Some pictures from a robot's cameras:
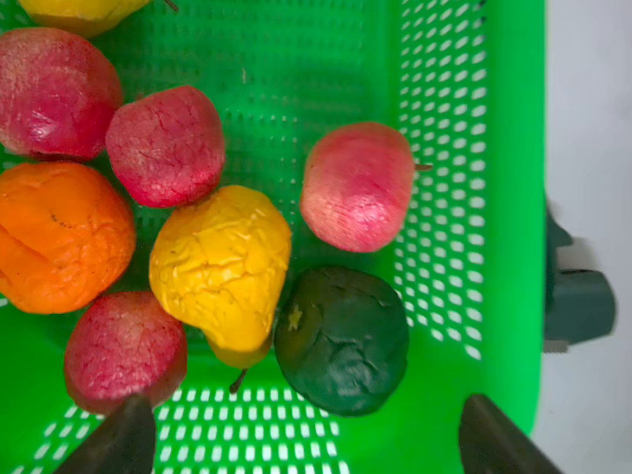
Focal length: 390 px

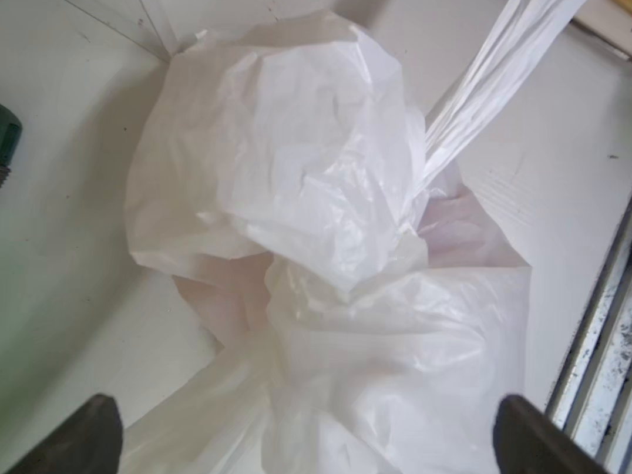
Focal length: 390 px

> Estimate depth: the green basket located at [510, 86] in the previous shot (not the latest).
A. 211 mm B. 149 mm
B.
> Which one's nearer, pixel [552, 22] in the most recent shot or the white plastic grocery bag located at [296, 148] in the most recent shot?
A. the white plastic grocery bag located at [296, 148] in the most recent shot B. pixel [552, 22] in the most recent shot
A.
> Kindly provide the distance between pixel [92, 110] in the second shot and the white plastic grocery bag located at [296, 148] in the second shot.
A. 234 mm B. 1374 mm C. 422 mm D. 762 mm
A.
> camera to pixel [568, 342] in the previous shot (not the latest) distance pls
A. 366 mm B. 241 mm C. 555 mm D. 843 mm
B.
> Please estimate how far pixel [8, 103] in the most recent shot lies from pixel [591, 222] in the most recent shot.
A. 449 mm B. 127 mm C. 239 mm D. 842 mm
A.
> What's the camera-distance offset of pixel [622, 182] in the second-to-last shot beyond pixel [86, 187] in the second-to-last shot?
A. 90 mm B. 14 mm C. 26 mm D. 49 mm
A.
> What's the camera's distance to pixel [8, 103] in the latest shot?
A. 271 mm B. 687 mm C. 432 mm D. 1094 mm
A.
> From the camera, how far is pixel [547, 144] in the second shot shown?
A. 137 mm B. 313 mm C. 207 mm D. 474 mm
B.
